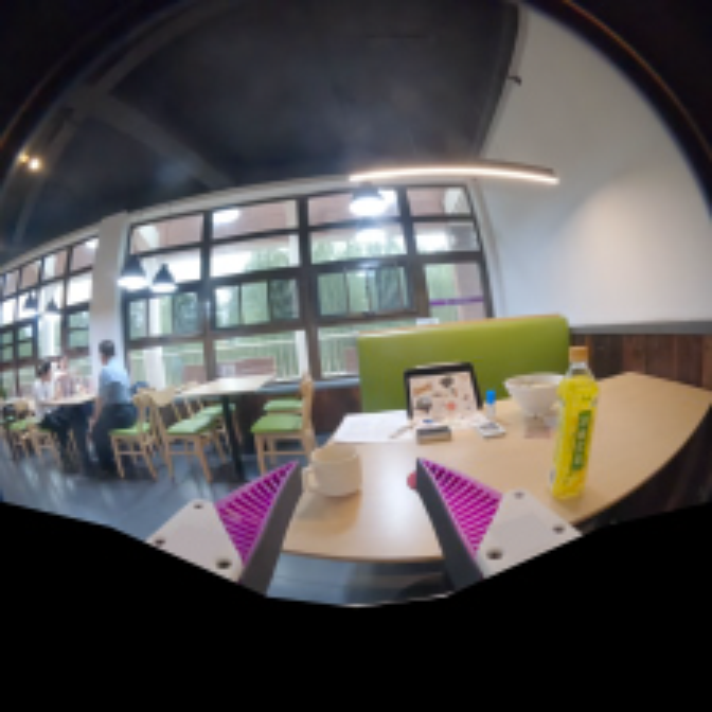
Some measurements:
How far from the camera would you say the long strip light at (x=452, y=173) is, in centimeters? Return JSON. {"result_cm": 115.4}
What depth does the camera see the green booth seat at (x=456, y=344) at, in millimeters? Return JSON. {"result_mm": 1463}
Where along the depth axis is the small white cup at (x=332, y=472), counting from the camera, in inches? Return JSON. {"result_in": 16.4}
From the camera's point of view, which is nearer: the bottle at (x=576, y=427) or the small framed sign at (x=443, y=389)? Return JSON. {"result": "bottle"}
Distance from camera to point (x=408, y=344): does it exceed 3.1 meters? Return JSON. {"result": false}
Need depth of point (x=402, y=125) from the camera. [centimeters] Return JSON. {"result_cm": 210.1}
